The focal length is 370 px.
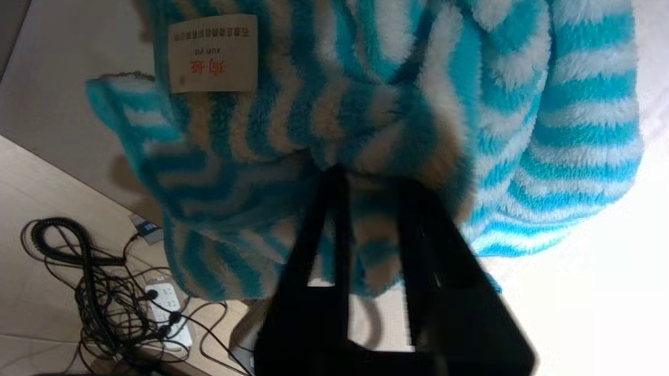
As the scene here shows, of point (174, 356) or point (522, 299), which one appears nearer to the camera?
point (522, 299)

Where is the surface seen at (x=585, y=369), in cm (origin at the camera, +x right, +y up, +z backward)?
(16.3, -11.8, -23.8)

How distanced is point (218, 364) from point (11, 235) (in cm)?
69.2

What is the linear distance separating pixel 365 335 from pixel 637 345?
17.3cm

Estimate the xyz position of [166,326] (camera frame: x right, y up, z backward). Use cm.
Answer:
(-49.2, -40.7, -108.6)

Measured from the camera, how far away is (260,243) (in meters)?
0.152

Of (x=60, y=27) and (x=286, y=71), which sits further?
(x=60, y=27)

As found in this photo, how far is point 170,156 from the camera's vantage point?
164 millimetres

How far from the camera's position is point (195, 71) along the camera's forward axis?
0.494ft

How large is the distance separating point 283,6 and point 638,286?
25.0cm

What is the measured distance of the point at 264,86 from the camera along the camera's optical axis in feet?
0.475

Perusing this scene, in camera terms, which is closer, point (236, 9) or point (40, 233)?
point (236, 9)

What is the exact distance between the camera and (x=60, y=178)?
0.980 metres

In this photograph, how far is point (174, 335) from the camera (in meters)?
1.094

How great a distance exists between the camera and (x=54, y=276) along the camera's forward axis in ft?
3.566

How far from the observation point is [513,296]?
219 millimetres

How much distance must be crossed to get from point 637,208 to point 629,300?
6.0 cm
